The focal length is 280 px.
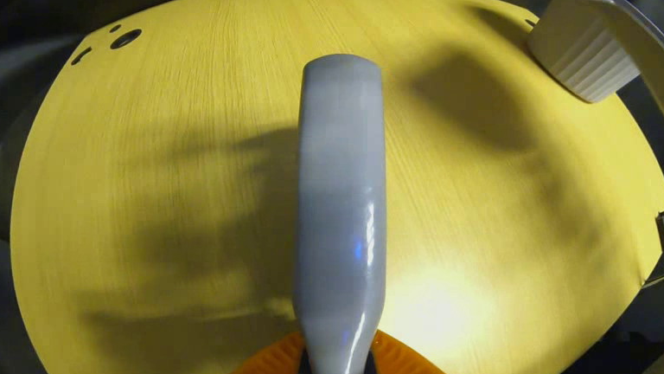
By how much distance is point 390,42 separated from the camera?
0.227 metres

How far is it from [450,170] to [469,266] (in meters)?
0.078

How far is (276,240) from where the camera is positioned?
0.159 m

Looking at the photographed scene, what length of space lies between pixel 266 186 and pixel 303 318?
0.101 metres

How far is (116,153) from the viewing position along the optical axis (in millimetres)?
163

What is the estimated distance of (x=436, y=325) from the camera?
0.146 m

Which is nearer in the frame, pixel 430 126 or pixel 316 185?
pixel 316 185

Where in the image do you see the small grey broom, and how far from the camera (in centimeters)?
(340,201), 9.6 centimeters

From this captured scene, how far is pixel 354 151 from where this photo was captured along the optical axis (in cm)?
10.1

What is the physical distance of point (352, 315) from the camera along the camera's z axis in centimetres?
8.7

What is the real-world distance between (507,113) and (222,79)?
255mm

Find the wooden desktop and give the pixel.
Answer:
(150, 191)

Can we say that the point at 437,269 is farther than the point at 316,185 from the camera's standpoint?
Yes

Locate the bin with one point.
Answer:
[583, 53]

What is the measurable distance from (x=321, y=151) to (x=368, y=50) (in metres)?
0.175

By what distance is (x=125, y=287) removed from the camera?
0.446 ft

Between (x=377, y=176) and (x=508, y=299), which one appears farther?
(x=508, y=299)

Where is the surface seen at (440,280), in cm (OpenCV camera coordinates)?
(6.9, 6.7, 15.7)

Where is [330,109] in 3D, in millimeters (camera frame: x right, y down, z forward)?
(-1, -35, 106)

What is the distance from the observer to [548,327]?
151 millimetres
